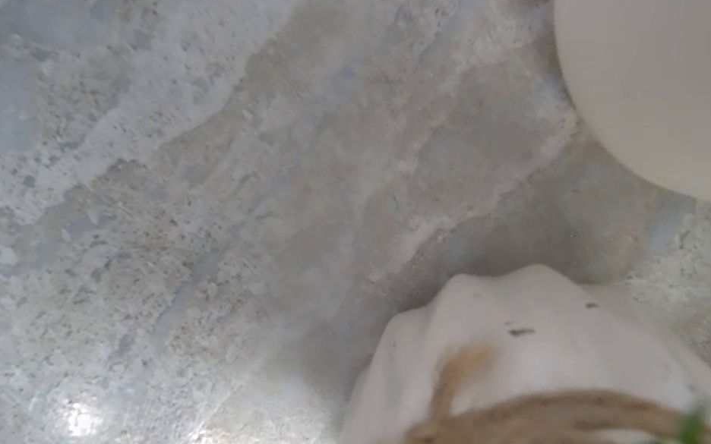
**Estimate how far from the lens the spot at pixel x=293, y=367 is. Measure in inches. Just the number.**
5.5

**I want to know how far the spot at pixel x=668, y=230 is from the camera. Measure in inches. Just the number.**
6.1

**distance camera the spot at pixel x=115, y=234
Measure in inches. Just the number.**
5.0

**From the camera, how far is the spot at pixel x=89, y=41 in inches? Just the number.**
4.8

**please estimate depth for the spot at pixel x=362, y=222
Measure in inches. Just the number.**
5.4

